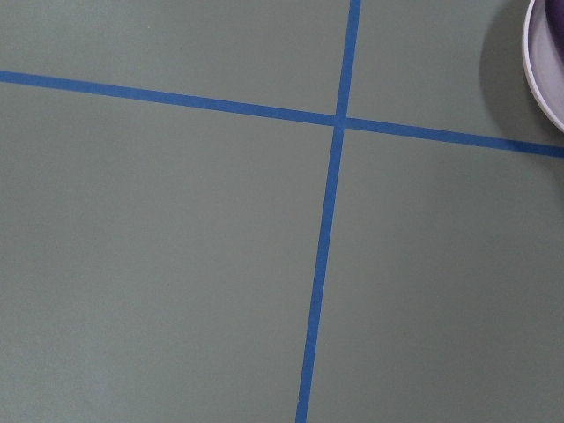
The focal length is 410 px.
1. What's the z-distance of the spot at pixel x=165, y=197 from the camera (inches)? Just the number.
14.5
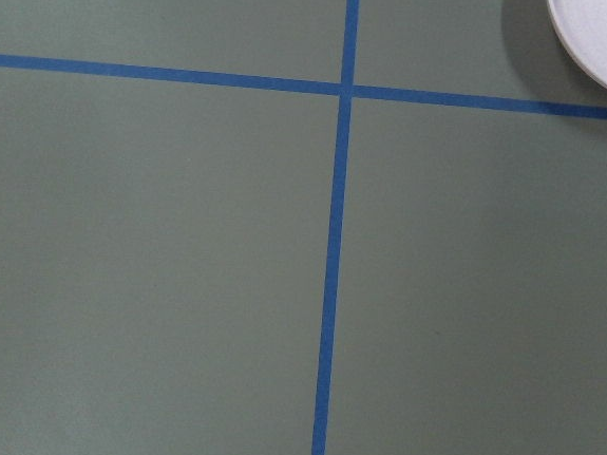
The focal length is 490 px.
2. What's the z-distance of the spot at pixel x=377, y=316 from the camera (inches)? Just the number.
14.7
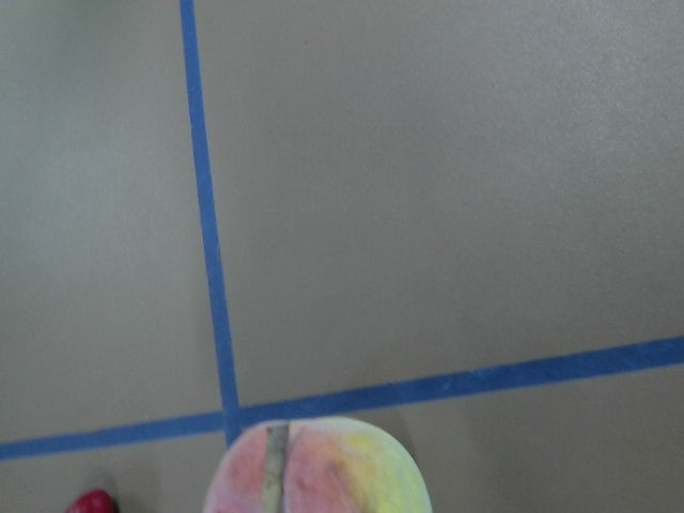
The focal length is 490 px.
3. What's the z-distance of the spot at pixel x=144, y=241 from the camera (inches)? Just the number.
11.2
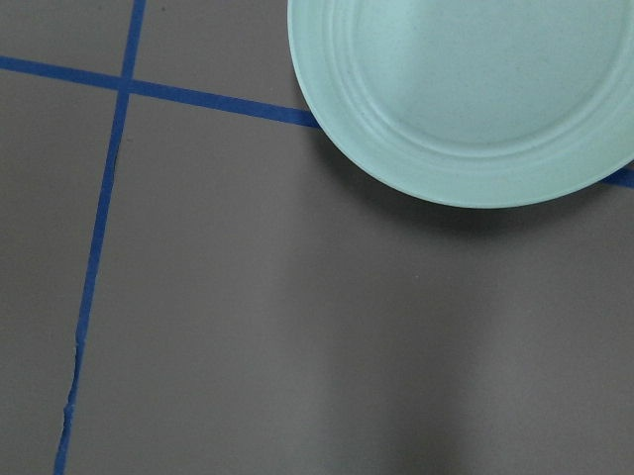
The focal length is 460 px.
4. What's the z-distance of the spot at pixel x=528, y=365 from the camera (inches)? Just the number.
11.1
